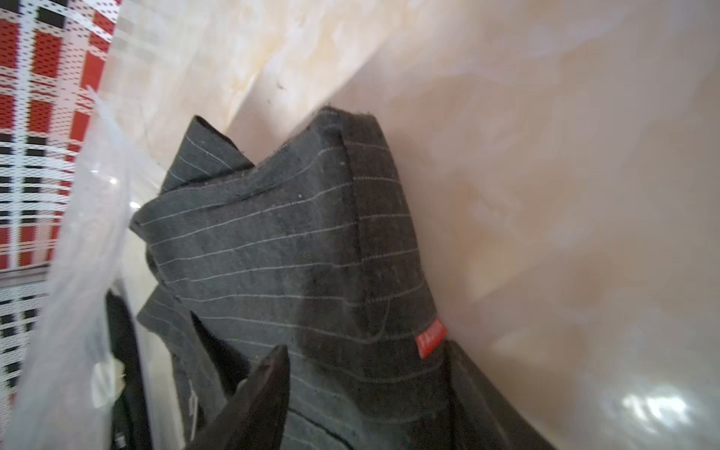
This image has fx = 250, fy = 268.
- left/right shift for the pinstriped shirt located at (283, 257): Left 3.5 centimetres.
